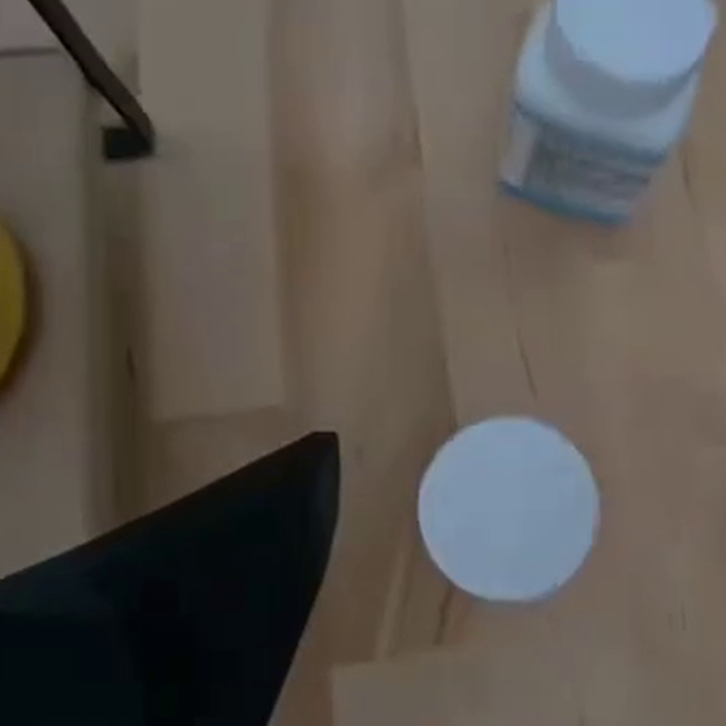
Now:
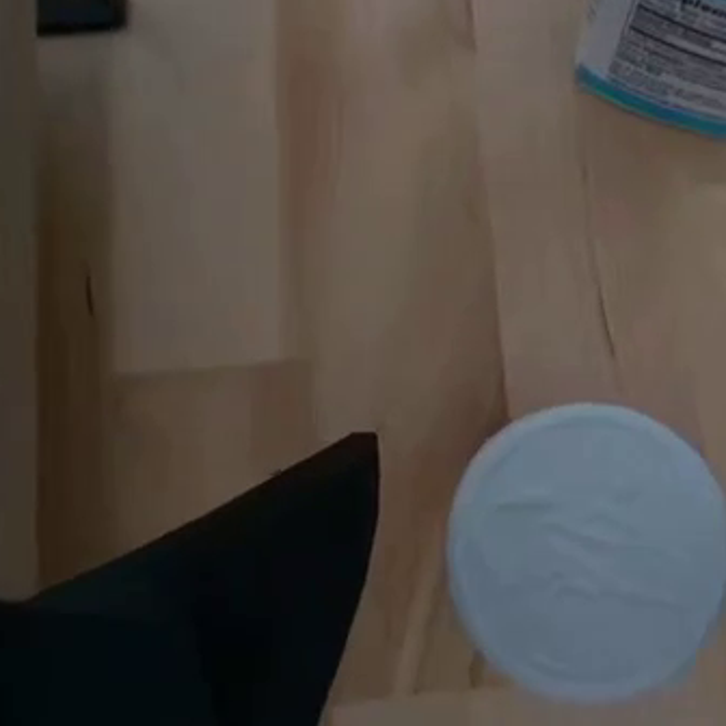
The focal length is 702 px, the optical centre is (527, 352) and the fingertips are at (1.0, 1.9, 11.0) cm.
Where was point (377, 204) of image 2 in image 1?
[351, 282]
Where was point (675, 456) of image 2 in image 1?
[559, 451]
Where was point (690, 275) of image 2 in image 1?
[587, 326]
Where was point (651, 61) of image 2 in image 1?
[550, 177]
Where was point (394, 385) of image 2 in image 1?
[371, 417]
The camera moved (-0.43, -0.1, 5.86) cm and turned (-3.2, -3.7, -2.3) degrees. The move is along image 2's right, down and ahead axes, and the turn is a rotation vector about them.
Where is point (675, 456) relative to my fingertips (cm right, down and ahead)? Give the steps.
Same point in image 1: (559, 451)
Lens distortion: small
Corrected for the turn = (559, 451) rotated by (3.2, 3.7, 2.3) degrees = (601, 414)
Shift in x = 601 - 675 = -74 px
Pixels from centre = 601 - 527 = 74 px
Depth = (focal length × move right - pixels from centre × move ahead) / shift = (702 × (-0.43) - 74 × 5.86) / (-74) = (-301.86 - 433.64) / (-74) = -735.5 / (-74) = 9.9 cm
Right of the camera = (x - centre x) × depth / focal length = (675 - 527) × 9.9 / 702 = 2.1 cm
Down from the camera = (y - centre y) × depth / focal length = (456 - 352) × 9.9 / 702 = 1.5 cm
From the fingertips = (right, down, depth) - fingertips = (2.1, 1.5, 9.9) - (1.0, 1.9, 11.0) = (1.1, -0.4, -1.1) cm
Would the fingertips close on that exact spot? yes
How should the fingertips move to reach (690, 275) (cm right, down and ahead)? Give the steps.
Same point in image 1: (587, 326)
Lens distortion: small
Corrected for the turn = (587, 326) rotated by (3.2, 3.7, 2.3) degrees = (635, 290)
Shift in x = 635 - 690 = -55 px
Pixels from centre = 635 - 527 = 108 px
Depth = (focal length × move right - pixels from centre × move ahead) / shift = (702 × (-0.43) - 108 × 5.86) / (-55) = (-301.86 - 632.88) / (-55) = -934.74 / (-55) = 17.0 cm
Right of the camera = (x - centre x) × depth / focal length = (690 - 527) × 17.0 / 702 = 3.9 cm
Down from the camera = (y - centre y) × depth / focal length = (275 - 352) × 17.0 / 702 = -1.9 cm
From the fingertips = (right, down, depth) - fingertips = (3.9, -1.9, 17.0) - (1.0, 1.9, 11.0) = (2.9, -3.8, 6.0) cm
Would the fingertips close on that exact spot? no
